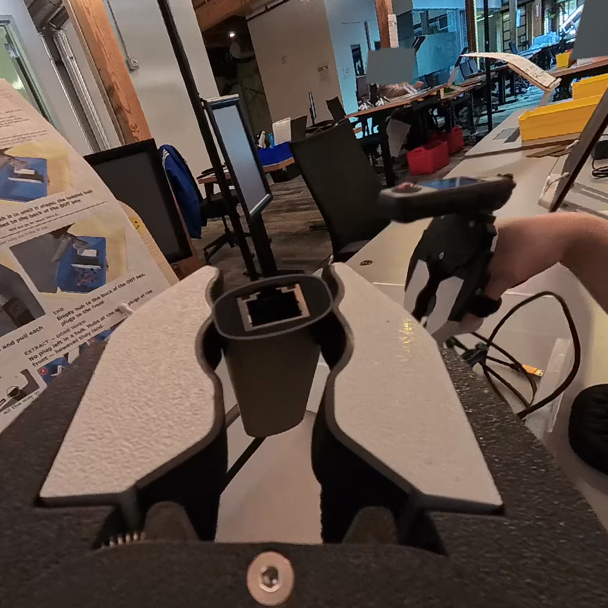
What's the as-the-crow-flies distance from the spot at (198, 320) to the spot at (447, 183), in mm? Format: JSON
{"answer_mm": 332}
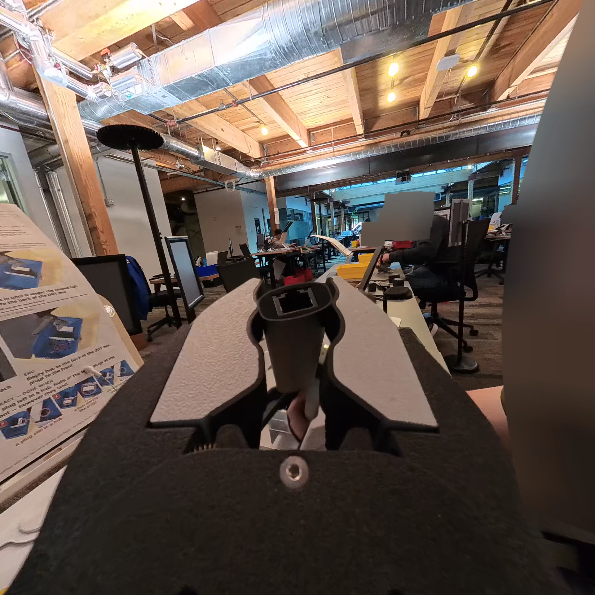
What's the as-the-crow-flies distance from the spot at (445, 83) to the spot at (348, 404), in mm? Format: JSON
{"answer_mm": 6286}
